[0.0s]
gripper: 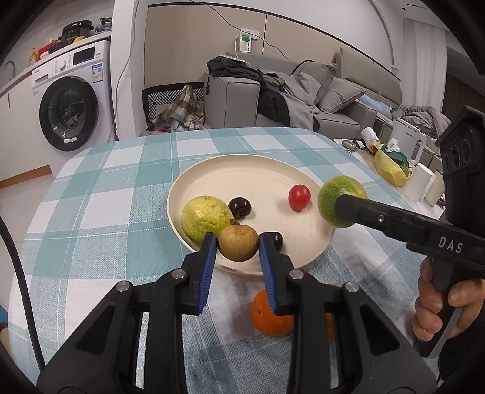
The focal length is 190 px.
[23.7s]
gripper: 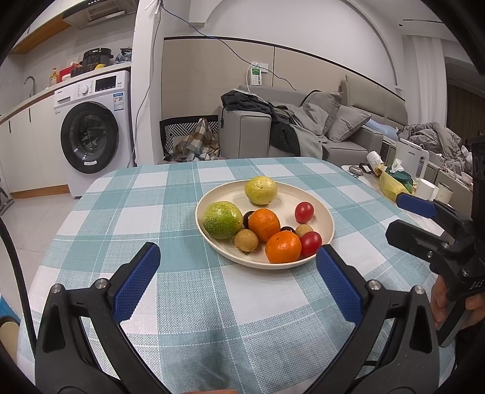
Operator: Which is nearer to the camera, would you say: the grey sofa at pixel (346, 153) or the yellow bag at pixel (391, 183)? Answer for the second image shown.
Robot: yellow bag
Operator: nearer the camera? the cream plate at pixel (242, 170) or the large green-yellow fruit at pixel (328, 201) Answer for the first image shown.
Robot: large green-yellow fruit
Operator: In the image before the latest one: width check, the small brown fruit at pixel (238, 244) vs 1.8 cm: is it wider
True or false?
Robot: true
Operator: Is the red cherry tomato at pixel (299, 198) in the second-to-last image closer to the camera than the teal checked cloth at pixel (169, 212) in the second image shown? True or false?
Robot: true
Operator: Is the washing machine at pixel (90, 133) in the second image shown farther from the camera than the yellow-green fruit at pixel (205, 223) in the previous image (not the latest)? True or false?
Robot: true
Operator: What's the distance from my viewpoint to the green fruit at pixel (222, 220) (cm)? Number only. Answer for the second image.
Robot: 21.1
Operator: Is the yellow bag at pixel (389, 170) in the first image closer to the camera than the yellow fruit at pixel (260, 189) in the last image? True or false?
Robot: false
